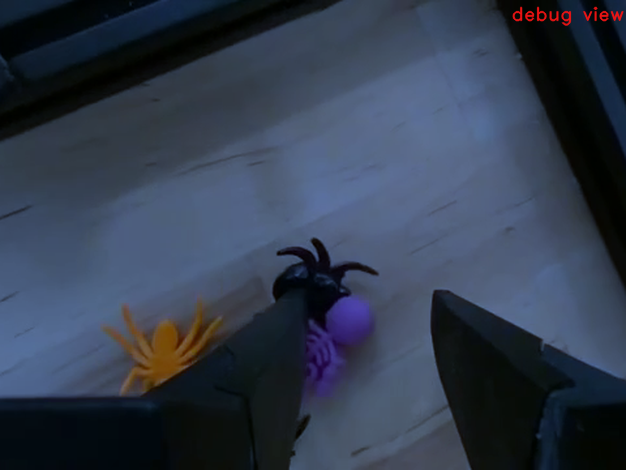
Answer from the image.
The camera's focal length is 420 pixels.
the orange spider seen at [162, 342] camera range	10.9 centimetres
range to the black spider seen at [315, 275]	11.3 centimetres
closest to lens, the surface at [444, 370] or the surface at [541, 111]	the surface at [444, 370]
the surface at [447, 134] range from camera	11.9 centimetres
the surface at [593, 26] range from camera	10.8 centimetres
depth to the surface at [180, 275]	11.3 centimetres
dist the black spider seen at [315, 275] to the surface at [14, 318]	7.7 centimetres
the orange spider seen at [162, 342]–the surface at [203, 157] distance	4.9 centimetres
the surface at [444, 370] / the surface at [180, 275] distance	7.0 centimetres
